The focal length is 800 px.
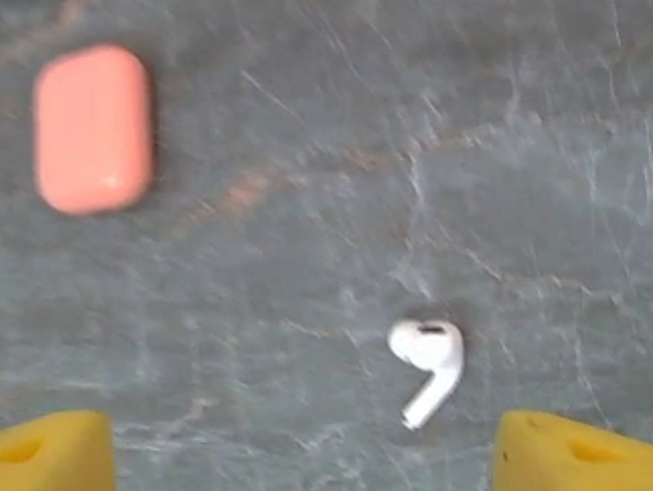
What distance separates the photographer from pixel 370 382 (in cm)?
25.5

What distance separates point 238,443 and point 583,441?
0.643 feet

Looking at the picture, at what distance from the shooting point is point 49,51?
0.312 m

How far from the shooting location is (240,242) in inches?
10.83

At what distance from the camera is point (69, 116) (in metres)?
0.281

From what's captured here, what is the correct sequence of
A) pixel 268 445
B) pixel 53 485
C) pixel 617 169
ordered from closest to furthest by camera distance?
pixel 53 485 < pixel 617 169 < pixel 268 445

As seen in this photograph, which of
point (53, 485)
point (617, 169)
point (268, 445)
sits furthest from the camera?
point (268, 445)

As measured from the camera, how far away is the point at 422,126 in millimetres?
257

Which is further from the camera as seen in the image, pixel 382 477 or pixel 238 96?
pixel 238 96

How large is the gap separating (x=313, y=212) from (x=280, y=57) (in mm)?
57

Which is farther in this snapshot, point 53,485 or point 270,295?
point 270,295

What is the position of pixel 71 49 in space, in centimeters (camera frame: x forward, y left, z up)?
(30.8, 10.2, 7.8)

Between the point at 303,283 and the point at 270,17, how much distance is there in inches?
3.79

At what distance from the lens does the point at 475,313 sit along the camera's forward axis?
24.6cm

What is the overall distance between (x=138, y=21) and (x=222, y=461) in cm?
16.5

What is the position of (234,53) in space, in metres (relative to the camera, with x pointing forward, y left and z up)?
(0.283, 0.034, 0.070)

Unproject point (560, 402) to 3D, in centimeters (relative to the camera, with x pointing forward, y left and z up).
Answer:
(23.6, -6.7, -4.4)

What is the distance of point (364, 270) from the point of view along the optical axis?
0.851 ft

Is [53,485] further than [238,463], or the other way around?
[238,463]

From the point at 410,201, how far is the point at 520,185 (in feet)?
0.113

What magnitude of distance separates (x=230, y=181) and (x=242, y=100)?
0.030 metres

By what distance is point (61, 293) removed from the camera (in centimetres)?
29.8

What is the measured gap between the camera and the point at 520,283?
0.243 meters
